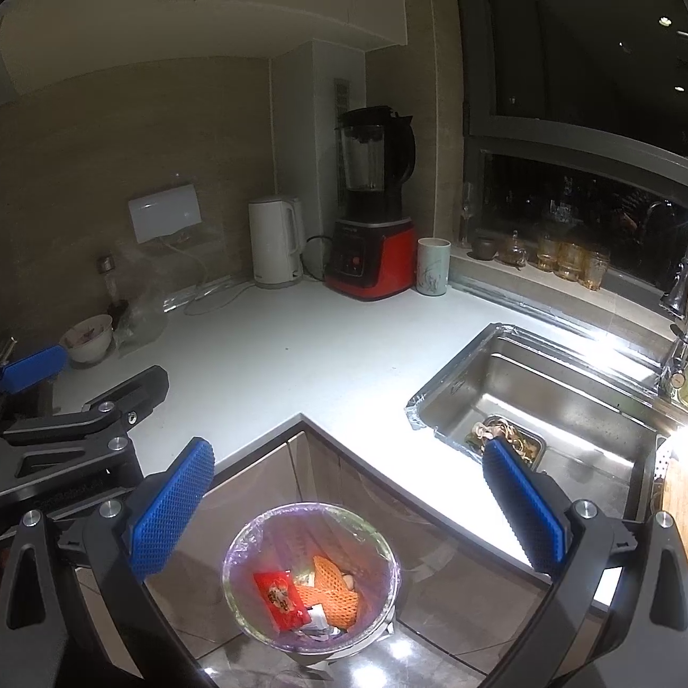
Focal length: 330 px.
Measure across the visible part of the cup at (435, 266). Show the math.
True size ≈ 8.2 cm
Edges: (417, 265), (449, 268)
Size in pixels = sqrt((449 - 417)^2 + (268 - 265)^2) = 32 px
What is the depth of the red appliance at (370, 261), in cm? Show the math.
True size ≈ 18.4 cm
Edges: (370, 224), (370, 299)
Size in pixels = 299 - 224 = 75 px
Depth = focal length * true size / size in pixels = 330 * 18.4 / 75 = 81.0 cm
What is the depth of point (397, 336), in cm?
66.8
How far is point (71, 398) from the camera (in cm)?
50.6
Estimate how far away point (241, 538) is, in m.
0.448
